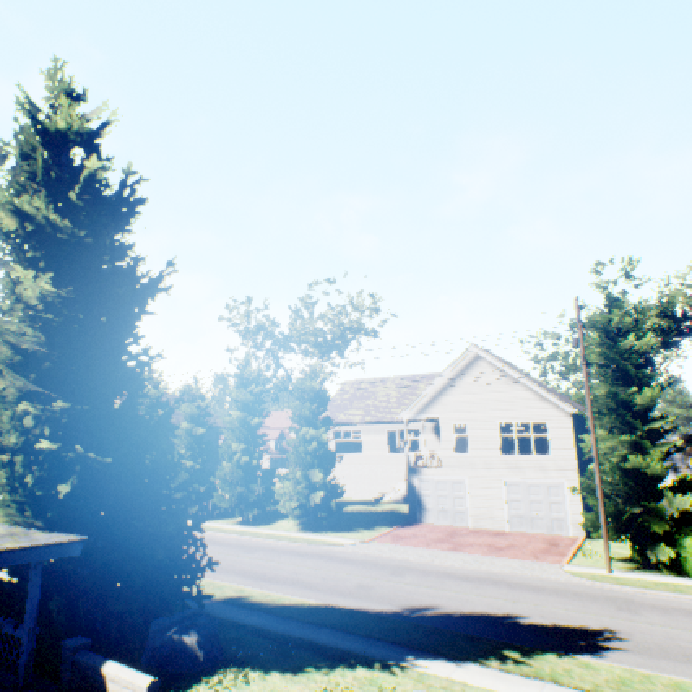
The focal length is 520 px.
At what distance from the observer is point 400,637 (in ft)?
46.7

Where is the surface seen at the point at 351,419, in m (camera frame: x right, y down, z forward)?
(0.20, 6.26, 44.42)

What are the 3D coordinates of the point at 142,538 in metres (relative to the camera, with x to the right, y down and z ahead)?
(-5.35, 5.02, 13.03)

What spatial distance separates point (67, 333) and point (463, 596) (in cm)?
1575

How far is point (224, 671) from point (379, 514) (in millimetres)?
25333

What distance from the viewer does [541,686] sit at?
1171 centimetres

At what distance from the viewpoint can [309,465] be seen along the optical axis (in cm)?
3382

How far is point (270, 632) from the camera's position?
14.1 m

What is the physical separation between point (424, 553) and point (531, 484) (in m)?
9.00

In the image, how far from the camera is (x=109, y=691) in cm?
944

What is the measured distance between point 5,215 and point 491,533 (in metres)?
29.5

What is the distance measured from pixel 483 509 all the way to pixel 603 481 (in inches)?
370

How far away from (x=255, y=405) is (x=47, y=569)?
2498 cm

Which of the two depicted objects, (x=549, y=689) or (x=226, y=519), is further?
(x=226, y=519)

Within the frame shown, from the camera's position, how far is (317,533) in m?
32.3

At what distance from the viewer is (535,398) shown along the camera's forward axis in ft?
108

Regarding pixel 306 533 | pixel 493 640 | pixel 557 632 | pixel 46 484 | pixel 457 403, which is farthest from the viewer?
pixel 457 403

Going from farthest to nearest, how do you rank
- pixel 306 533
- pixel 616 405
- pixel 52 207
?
pixel 306 533, pixel 616 405, pixel 52 207

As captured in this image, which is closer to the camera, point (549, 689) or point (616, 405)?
point (549, 689)

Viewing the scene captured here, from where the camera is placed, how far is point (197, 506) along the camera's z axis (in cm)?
3742

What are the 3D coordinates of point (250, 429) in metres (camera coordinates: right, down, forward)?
(-7.05, 6.08, 37.10)

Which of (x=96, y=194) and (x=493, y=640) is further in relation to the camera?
(x=493, y=640)

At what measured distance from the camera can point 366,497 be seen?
140 feet
